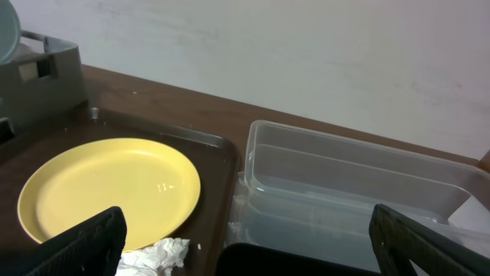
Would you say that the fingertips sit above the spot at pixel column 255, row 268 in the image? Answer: Yes
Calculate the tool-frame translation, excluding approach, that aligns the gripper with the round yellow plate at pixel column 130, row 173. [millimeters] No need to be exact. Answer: Left: 148 millimeters and down: 107 millimeters
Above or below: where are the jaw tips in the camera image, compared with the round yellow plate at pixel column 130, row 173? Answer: Below
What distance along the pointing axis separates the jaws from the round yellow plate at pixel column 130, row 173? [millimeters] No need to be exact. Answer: Around 202 millimeters
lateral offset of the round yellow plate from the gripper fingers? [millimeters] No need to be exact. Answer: Left: 148 millimeters
